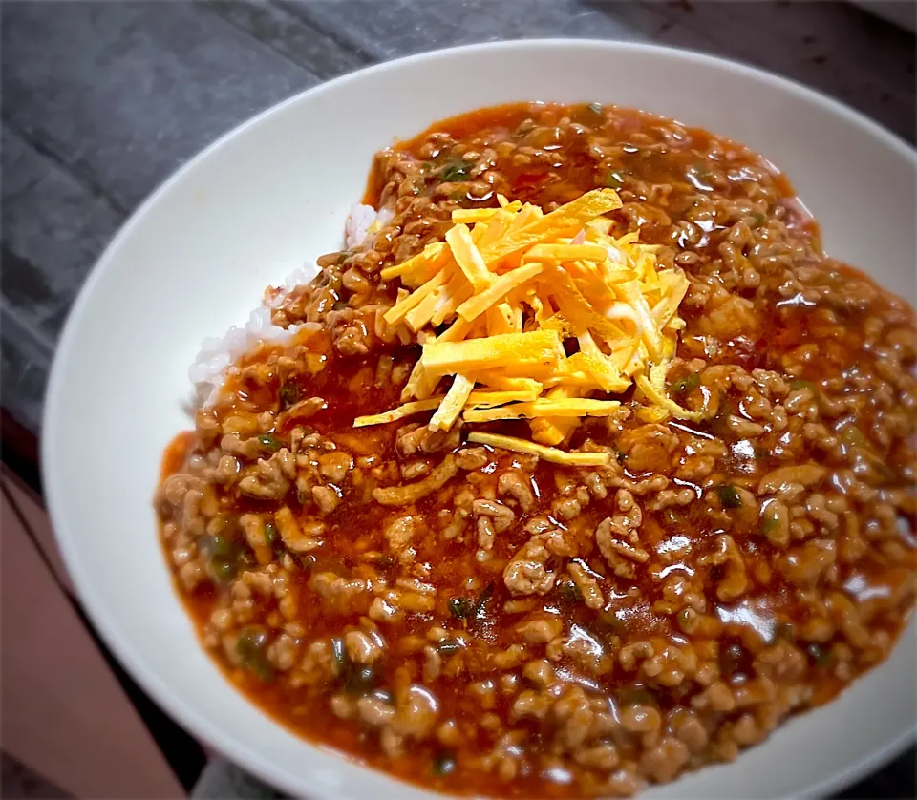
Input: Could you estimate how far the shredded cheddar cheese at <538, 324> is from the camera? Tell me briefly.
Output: About 26.1 cm from the camera.
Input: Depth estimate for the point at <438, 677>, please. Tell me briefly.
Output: 24.3 cm, roughly.
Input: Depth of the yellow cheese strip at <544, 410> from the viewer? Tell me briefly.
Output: It's 25.1 cm away.
